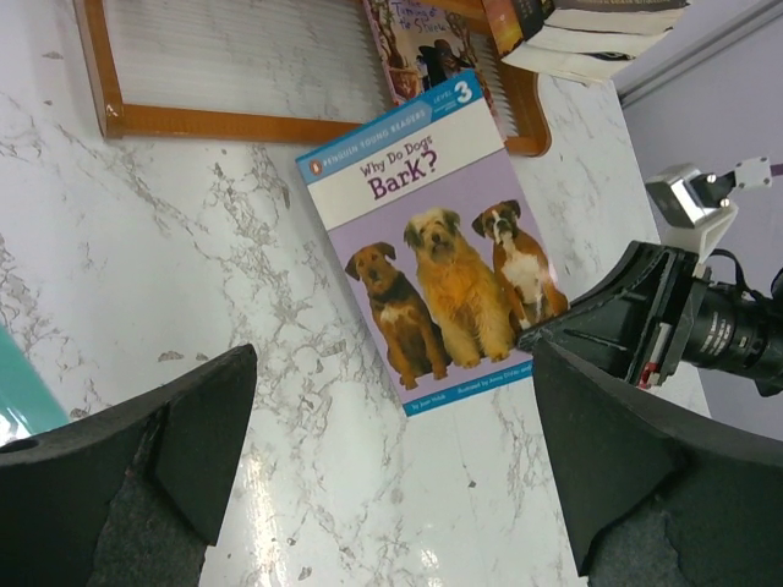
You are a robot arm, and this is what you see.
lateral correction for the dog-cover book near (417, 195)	right
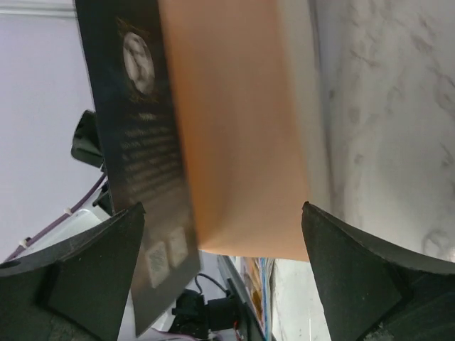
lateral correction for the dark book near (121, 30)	left
